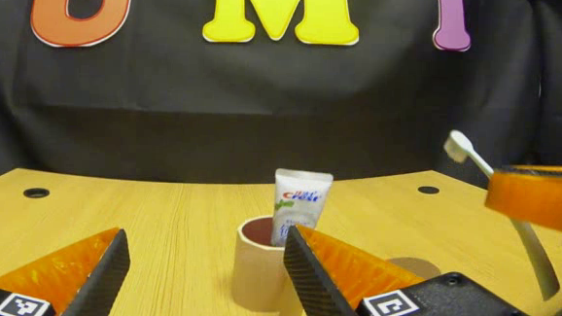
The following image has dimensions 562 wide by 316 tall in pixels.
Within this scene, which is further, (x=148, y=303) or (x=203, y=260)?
(x=203, y=260)

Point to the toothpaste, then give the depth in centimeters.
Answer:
(299, 200), 24.4 centimeters

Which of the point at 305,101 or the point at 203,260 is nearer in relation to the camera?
the point at 203,260

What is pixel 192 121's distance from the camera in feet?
1.960

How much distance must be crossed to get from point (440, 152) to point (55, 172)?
0.933 m

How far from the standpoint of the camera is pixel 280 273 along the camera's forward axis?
0.818 ft

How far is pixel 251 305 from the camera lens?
0.267 metres

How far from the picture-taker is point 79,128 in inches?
21.66

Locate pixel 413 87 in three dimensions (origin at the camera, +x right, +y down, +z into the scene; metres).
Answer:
(0.322, -0.169, 0.676)

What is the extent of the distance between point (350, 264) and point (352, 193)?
50.4 centimetres

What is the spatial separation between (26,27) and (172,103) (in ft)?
1.355

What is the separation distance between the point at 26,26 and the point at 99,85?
0.848 feet

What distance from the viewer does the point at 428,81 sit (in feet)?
2.230

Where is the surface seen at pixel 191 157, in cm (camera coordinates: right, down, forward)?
(-18.3, 0.0, 62.2)

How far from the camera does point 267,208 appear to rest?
1.776ft

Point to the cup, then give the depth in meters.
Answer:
(258,263), 0.250 meters

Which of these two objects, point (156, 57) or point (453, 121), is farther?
point (453, 121)

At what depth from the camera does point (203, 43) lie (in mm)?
572

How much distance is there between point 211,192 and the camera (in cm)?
59.2
